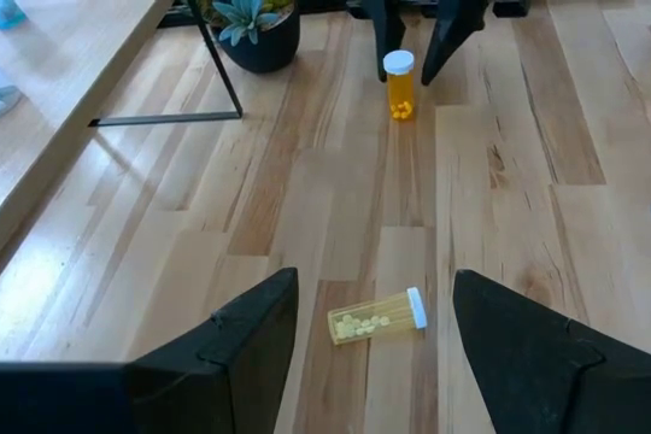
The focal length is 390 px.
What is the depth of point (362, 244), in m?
0.314
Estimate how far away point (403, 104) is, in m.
0.377
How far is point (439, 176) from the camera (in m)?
0.341
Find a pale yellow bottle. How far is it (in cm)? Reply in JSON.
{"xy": [377, 316], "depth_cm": 27.3}
